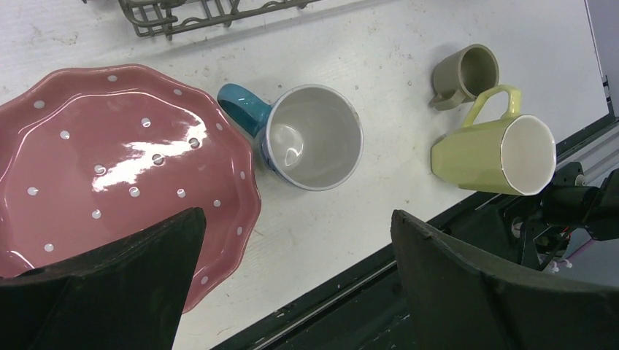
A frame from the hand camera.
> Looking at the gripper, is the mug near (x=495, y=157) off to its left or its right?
Hmm, right.
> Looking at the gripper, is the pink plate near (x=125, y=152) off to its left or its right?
Hmm, left.
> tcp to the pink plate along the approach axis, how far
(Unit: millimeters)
Roughly 87 mm ahead of the tips.
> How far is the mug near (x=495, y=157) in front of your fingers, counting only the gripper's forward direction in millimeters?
Estimated 136 mm.
